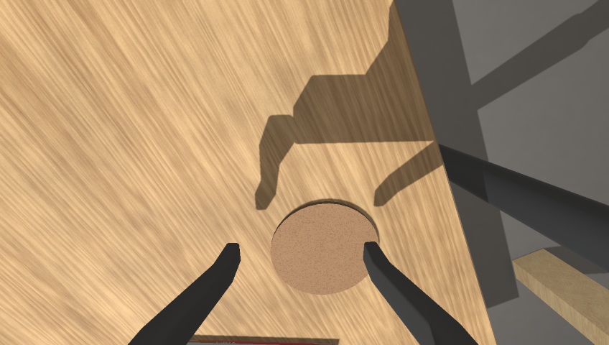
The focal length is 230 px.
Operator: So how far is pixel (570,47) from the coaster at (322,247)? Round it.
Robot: 55 inches
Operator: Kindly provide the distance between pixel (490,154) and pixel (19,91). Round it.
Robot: 54 inches
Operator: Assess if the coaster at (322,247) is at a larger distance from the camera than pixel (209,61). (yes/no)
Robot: yes
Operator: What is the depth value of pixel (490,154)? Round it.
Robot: 42 inches
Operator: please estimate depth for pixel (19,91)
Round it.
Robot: 6 inches
